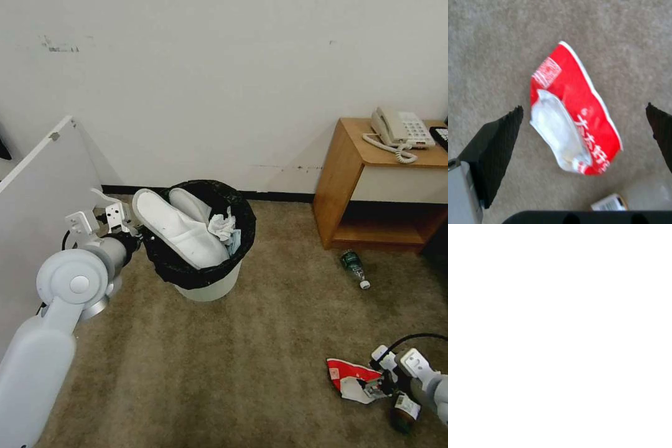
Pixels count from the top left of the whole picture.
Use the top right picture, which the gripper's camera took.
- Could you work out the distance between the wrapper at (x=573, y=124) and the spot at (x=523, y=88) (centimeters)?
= 8.9
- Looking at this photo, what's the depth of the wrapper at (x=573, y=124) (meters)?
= 0.217
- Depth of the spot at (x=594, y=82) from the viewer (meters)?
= 0.260
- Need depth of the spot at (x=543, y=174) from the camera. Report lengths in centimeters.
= 24.8
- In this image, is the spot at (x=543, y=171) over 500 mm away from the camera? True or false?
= false
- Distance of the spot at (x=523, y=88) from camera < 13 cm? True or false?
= false
